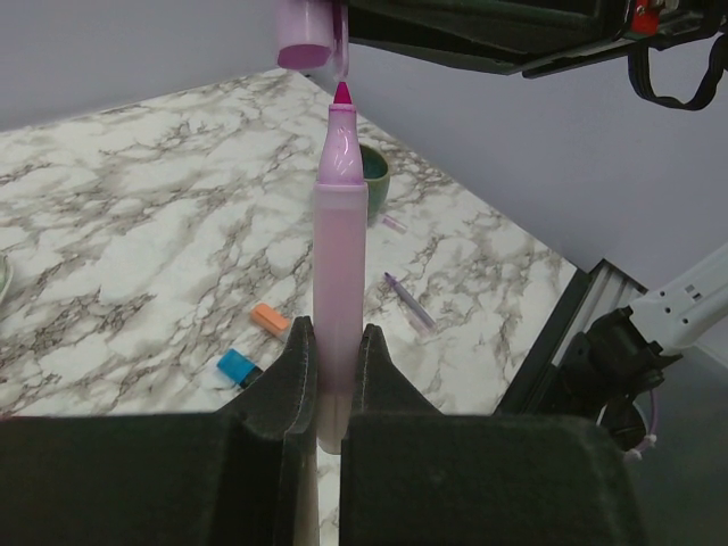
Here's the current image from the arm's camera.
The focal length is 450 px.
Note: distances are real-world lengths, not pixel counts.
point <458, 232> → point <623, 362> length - 331 mm.
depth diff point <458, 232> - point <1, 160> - 188 mm.
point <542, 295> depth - 703 mm.
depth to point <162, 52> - 699 mm.
